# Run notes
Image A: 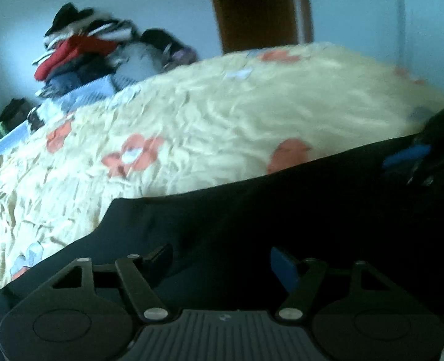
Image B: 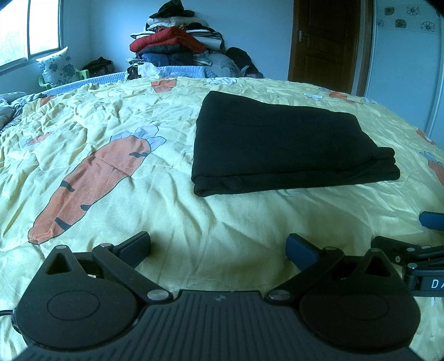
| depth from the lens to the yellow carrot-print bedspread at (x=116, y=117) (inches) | 14 |
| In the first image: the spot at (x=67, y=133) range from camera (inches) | 17 |
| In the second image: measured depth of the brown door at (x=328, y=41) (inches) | 68 |
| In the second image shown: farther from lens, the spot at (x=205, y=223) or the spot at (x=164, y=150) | spot at (x=164, y=150) |
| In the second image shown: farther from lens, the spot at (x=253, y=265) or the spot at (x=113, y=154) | spot at (x=113, y=154) |
